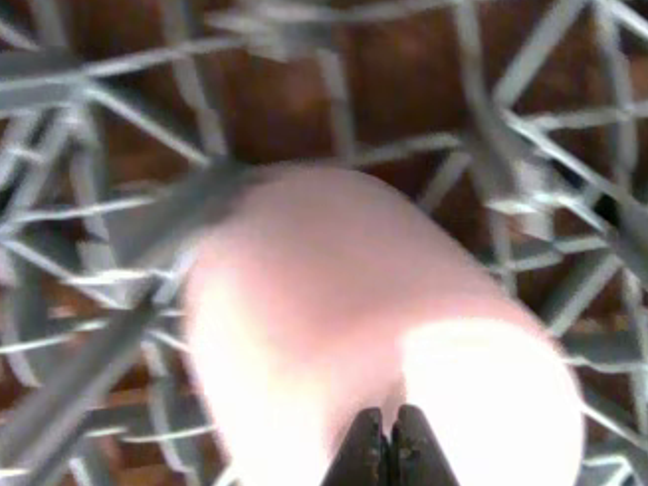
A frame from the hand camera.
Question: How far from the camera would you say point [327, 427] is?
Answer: 0.105m

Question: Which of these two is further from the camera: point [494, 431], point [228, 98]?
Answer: point [228, 98]

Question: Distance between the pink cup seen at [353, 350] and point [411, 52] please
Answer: 0.109m

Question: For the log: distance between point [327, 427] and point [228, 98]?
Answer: 0.123m

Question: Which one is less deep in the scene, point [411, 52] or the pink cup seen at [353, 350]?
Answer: the pink cup seen at [353, 350]

